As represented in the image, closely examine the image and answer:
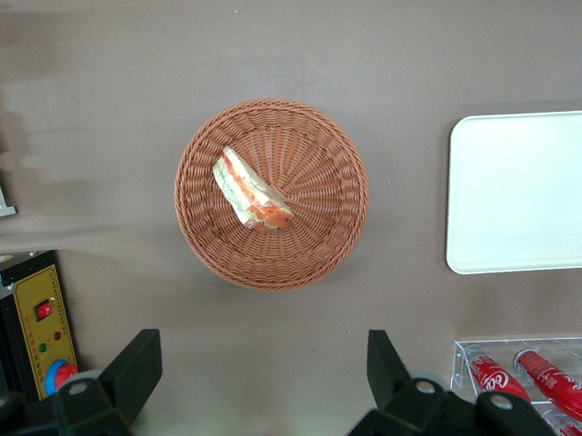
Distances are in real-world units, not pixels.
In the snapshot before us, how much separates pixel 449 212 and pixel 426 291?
14.6 centimetres

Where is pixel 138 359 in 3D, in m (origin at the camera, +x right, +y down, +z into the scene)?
(-0.056, 0.050, 0.127)

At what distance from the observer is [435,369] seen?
65.6cm

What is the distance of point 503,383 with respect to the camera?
53.9 centimetres

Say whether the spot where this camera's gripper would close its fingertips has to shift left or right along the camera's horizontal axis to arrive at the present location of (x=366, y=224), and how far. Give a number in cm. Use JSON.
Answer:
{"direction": "right", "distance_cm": 13.7}

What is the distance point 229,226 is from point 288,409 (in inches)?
14.63

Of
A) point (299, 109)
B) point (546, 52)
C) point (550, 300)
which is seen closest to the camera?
point (299, 109)

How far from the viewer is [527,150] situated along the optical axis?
57.6 centimetres

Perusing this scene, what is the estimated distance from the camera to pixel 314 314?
2.072ft

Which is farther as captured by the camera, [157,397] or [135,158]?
[157,397]

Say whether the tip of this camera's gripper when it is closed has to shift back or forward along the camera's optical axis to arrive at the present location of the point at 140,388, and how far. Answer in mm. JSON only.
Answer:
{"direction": "back", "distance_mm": 35}

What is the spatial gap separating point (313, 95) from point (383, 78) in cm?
11.4

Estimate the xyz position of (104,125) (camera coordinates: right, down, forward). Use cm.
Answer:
(-30.4, -15.6, 56.4)

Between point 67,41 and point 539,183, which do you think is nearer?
point 67,41

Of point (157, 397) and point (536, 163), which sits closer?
point (536, 163)

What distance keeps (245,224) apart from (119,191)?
0.864 ft

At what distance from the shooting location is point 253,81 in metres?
0.55

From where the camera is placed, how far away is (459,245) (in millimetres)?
606

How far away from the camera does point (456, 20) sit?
1.770 feet

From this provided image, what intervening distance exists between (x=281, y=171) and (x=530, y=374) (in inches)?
21.55

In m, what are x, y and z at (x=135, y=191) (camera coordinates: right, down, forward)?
(-0.263, -0.052, 0.585)

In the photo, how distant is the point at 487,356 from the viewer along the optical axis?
2.034 ft

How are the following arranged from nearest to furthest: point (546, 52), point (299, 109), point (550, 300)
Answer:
point (299, 109), point (546, 52), point (550, 300)

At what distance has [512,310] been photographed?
0.63m

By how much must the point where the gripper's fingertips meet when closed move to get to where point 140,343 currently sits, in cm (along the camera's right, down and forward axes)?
(-4.6, -0.7, -3.1)

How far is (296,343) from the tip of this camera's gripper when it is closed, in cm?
50.8

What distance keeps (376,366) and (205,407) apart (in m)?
0.64
